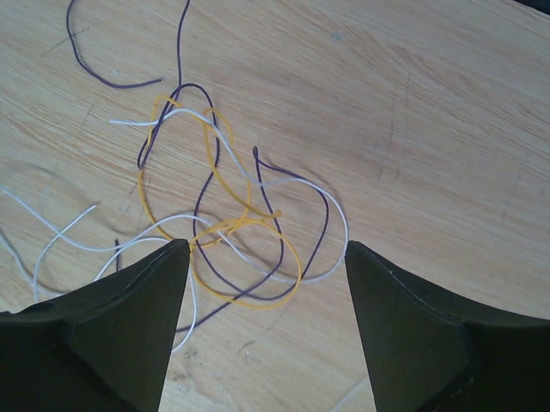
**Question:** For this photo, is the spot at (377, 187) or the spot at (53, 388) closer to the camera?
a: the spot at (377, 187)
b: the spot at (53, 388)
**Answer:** b

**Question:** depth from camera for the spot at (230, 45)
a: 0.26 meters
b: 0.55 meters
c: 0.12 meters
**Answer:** a

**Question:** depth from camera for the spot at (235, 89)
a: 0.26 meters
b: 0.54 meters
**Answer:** a

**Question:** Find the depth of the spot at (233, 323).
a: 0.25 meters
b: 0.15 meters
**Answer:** a

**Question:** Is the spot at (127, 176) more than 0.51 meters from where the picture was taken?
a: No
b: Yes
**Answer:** a

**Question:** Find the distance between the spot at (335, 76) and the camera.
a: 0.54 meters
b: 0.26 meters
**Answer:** b

